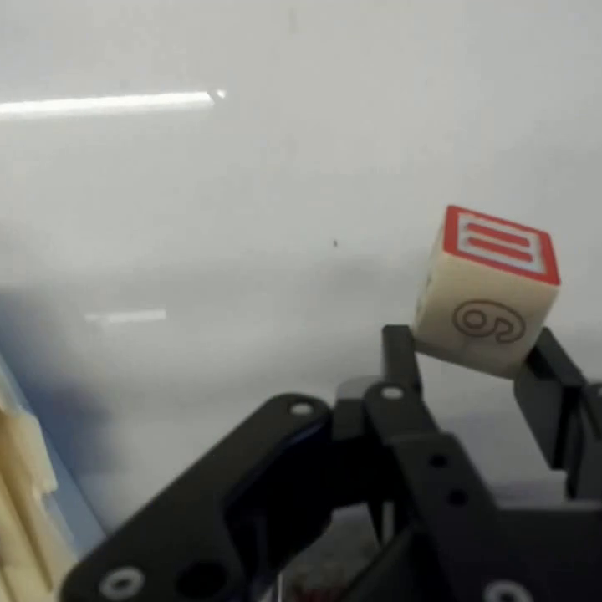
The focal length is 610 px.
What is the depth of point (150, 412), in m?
0.249
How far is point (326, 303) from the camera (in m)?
0.233
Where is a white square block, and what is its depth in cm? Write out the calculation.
Position in the image: (488, 293)
Edge pixels: (466, 366), (511, 221)
Apparent size = sqrt((511 - 466)**2 + (366 - 221)**2) = 152 px
True size ~ 3.9 cm
Depth = focal length * true size / apparent size = 610 * 3.9 / 152 = 15.7 cm
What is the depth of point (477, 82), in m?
0.202
